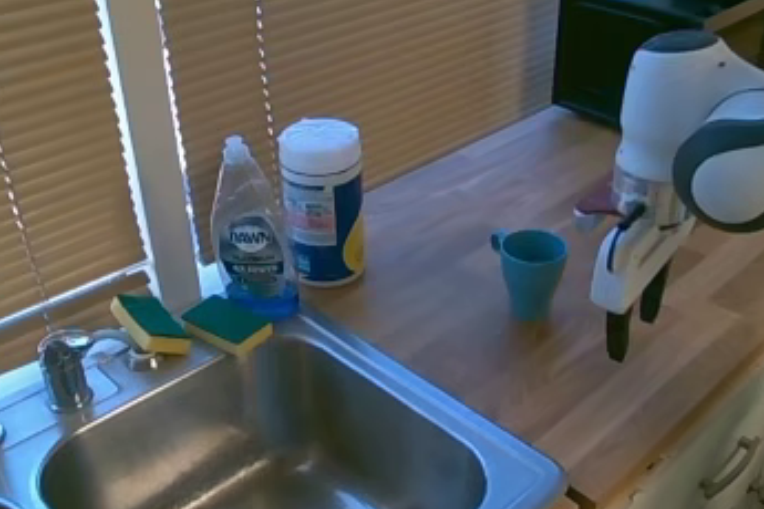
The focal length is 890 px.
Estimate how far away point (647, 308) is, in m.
1.023
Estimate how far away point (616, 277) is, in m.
0.860
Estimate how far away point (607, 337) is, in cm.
95.8
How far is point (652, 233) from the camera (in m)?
0.881
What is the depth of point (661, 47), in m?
0.810
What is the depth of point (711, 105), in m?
0.817
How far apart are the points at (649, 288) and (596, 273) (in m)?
0.167
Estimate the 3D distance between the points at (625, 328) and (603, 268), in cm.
10.2
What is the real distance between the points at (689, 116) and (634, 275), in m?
0.164
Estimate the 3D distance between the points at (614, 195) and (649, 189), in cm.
4.8
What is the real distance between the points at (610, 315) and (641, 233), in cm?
11.1
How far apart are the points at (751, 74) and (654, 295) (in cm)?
30.1
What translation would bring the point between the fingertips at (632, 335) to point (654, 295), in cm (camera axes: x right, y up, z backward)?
2.7, 4.4, -0.8
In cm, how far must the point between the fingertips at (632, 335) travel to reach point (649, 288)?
5.7
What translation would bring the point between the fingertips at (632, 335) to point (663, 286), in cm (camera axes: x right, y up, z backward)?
3.5, 5.5, -0.1
